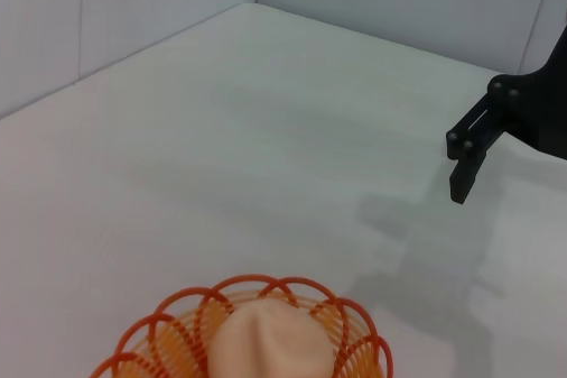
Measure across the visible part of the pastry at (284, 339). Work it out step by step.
Actual size ≈ 5.5 cm
Edge pixels: (215, 339), (328, 339)
Size in the image = 328 − 215 = 113 px
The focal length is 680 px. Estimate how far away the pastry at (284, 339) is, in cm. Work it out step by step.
Distance = focal length × actual size / size in the image = 680 × 5.5 / 113 = 33.1 cm
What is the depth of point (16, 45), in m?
0.555
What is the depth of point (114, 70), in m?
0.687
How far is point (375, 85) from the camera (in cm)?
78.0
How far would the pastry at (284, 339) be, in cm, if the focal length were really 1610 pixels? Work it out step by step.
Distance = focal length × actual size / size in the image = 1610 × 5.5 / 113 = 78.4 cm
